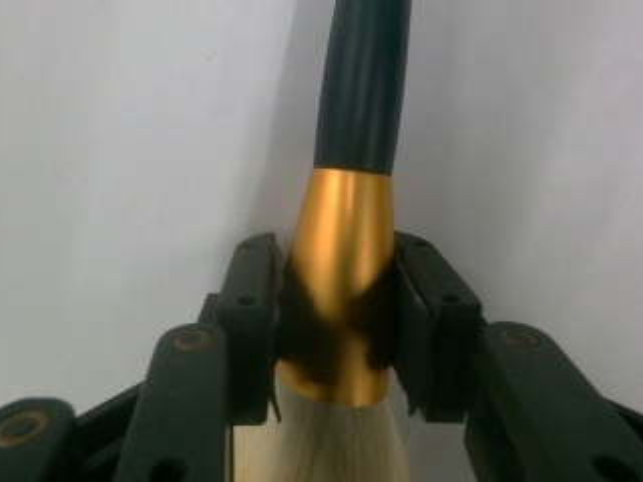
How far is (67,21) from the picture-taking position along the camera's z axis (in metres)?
0.094

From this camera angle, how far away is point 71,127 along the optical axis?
0.098 meters

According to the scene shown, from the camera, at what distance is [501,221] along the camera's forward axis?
0.365 ft

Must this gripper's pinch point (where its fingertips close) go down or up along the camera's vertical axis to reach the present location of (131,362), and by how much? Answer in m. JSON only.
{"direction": "down", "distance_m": 0.024}

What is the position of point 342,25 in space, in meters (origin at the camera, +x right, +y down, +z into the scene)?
(0.004, -0.038, 0.077)

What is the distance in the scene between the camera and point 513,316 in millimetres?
116

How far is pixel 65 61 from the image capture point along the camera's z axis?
0.313ft

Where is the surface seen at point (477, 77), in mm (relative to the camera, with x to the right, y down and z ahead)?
(36, -38, 104)

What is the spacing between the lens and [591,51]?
0.105 meters

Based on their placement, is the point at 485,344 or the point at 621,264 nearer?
the point at 485,344

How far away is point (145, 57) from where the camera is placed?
97 millimetres

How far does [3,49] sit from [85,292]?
0.059 metres

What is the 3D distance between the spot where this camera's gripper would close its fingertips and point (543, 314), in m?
0.057

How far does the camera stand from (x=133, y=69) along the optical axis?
97mm

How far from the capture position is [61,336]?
10.7 centimetres

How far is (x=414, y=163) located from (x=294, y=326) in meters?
0.051

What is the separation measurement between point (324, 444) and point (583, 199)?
0.285 feet

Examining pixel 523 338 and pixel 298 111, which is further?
pixel 298 111

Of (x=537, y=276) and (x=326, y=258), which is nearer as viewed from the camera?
(x=326, y=258)

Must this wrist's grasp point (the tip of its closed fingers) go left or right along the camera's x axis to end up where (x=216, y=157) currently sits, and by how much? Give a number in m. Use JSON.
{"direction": "left", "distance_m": 0.026}

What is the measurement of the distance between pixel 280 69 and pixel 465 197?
0.054 metres

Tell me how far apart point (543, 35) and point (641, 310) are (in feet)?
0.245

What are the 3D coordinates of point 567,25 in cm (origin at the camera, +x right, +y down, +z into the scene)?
(5.6, -5.0, 10.4)

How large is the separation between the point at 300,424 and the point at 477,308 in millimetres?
36

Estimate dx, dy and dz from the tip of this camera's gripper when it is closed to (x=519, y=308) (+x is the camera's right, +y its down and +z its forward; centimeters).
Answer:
(5.0, 1.0, 0.2)
